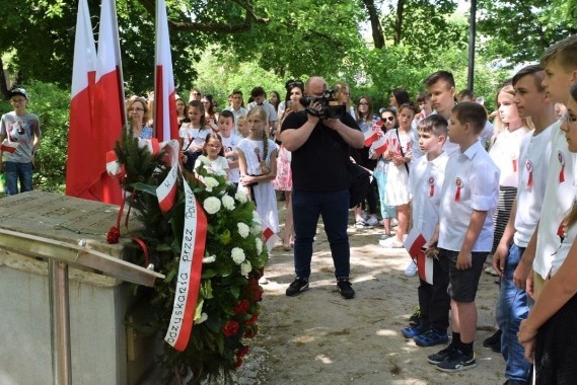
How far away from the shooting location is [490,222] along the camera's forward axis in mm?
4147

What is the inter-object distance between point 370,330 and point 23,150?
6.41 m

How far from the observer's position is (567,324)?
7.82 feet

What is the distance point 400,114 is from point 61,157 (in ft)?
26.8

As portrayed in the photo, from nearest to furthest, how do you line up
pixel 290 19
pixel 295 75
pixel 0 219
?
pixel 0 219
pixel 290 19
pixel 295 75

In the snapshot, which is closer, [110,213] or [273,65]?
[110,213]

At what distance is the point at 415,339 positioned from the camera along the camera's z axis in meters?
4.70

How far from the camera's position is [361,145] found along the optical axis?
220 inches

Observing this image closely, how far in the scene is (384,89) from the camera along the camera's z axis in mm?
15614

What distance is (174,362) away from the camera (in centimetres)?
325

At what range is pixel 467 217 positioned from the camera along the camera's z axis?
13.5ft

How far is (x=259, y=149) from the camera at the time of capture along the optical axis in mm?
6920

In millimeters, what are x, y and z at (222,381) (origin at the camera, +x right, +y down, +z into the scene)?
(-423, 1213, 4018)

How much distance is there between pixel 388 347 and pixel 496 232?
1.16 m

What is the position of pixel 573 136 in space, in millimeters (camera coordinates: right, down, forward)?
(1060, -210, 2328)

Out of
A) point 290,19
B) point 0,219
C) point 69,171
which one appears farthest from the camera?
point 290,19

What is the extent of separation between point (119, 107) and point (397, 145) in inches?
173

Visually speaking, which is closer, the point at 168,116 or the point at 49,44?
the point at 168,116

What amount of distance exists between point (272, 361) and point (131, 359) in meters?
1.42

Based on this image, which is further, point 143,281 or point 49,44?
point 49,44

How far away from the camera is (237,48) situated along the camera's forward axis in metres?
18.4

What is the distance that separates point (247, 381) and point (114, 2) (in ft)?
9.65

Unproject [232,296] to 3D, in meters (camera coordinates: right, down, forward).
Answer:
(-0.29, 0.55, 3.29)
